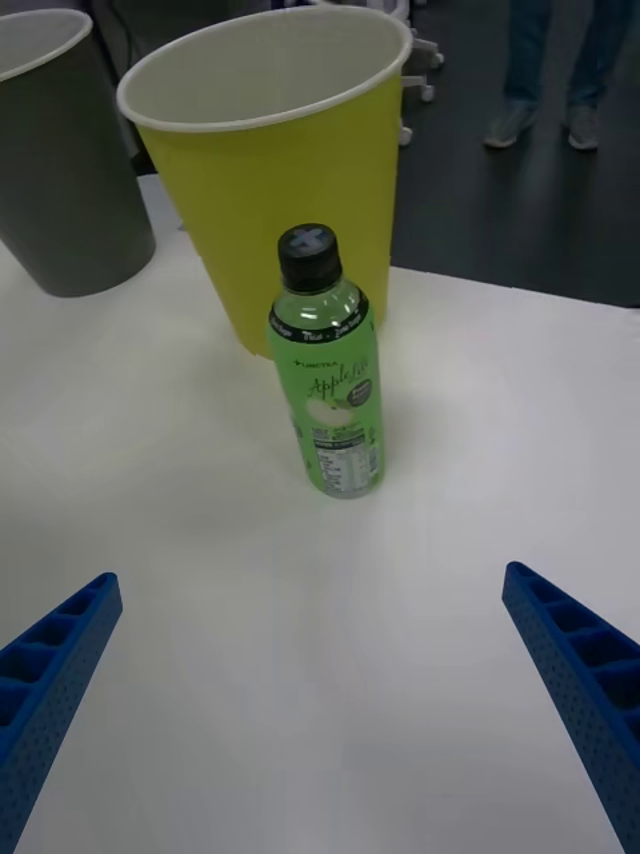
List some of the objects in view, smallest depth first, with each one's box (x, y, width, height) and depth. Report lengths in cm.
- green bottle: [268, 224, 116, 274]; 27.4 cm
- yellow bucket: [117, 5, 295, 350]; 30.2 cm
- dark gray bucket: [0, 9, 155, 287]; 54.0 cm

